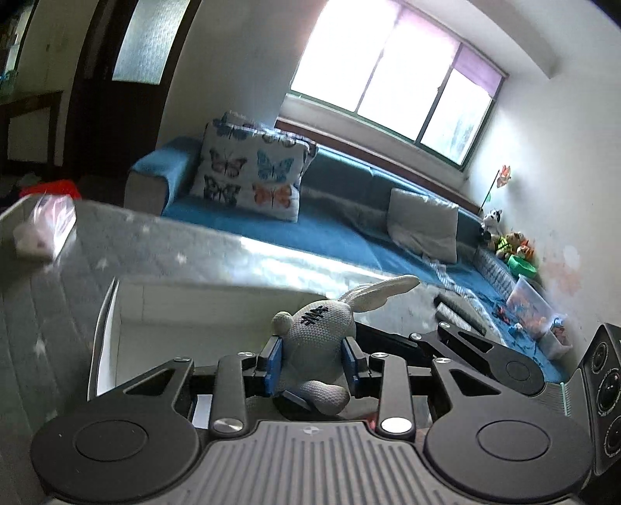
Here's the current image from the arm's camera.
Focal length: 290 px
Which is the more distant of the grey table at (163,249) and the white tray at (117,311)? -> grey table
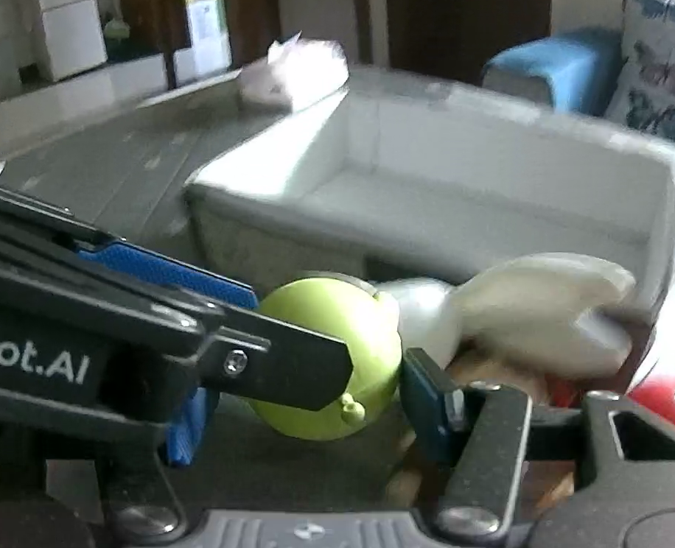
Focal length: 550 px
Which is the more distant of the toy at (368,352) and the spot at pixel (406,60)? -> spot at pixel (406,60)
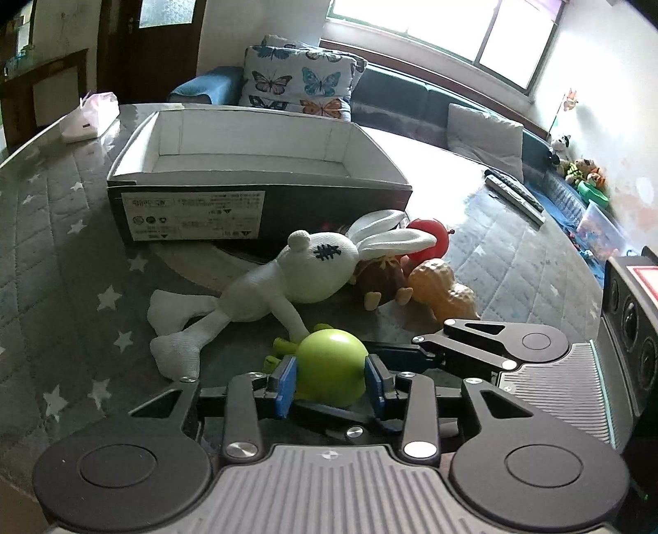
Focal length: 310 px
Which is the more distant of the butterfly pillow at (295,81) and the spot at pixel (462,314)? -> butterfly pillow at (295,81)
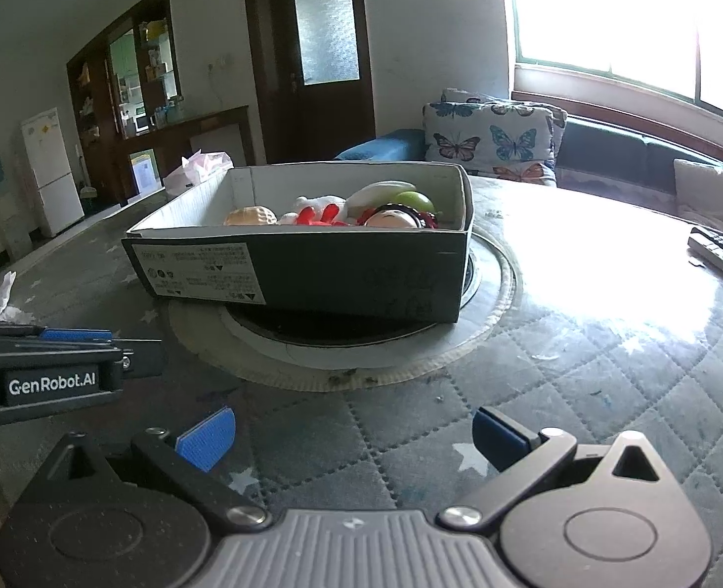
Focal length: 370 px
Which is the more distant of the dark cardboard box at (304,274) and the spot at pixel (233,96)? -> spot at pixel (233,96)
